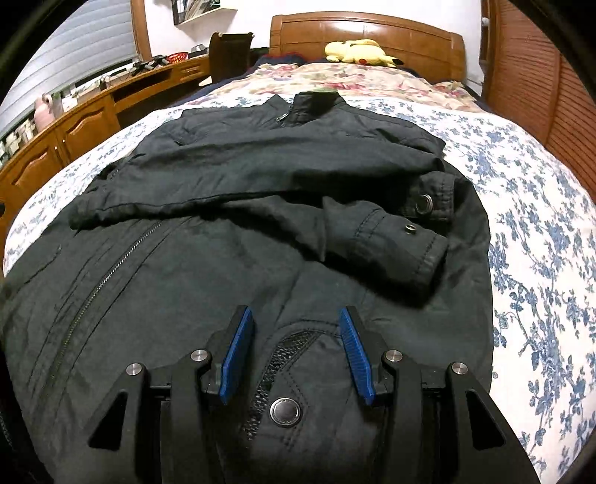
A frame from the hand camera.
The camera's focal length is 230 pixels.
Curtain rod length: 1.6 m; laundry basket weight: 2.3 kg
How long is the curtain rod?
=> The curtain rod is 1.6 m long.
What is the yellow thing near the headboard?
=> It looks like a yellow plush toy.
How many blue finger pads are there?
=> Two blue pads.
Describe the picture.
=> A dark jacket lies on a bed with a blue-and-white floral cover, with a gripper's two blue-padded fingers in front and wooden furniture around the room.
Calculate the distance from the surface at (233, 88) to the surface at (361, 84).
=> Approximately 20.5 inches.
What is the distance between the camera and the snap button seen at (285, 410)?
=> About 3.2 inches.
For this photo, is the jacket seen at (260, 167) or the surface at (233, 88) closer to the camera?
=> That's the jacket seen at (260, 167).
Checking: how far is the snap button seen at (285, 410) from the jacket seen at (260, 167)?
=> About 6.5 inches.
